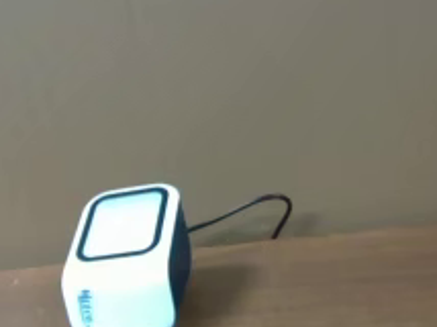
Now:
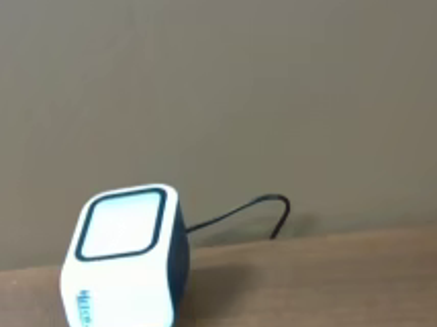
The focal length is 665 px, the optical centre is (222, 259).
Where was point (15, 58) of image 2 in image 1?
[16, 57]
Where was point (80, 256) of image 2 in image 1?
[82, 256]
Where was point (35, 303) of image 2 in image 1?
[37, 302]
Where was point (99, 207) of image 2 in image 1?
[100, 206]
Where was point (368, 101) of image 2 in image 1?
[370, 100]
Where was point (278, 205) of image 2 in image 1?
[280, 204]
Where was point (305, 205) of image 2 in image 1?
[307, 204]
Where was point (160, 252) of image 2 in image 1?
[161, 252]
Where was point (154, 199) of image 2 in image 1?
[155, 198]
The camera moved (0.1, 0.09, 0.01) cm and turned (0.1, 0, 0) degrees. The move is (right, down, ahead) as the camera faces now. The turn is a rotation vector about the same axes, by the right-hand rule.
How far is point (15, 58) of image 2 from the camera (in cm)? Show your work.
In image 1: (16, 57)
Lens distortion: small
Corrected for the turn = (16, 57) rotated by (-0.1, 0, 0) degrees = (16, 58)
Shift in x = 16 − 15 = 1 px, too small to triangulate
Depth by eye ≈ 63.9 cm
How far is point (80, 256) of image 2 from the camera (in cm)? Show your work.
In image 1: (82, 256)
Lens distortion: small
Corrected for the turn = (82, 256) rotated by (-0.1, 0, 0) degrees = (82, 257)
Shift in x = 82 − 80 = 2 px, too small to triangulate
Depth by eye ≈ 53.7 cm
